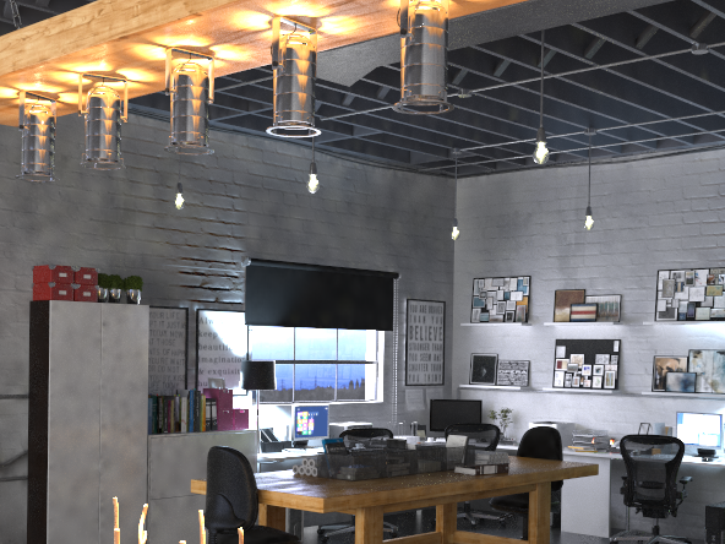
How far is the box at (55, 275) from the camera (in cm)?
807.5
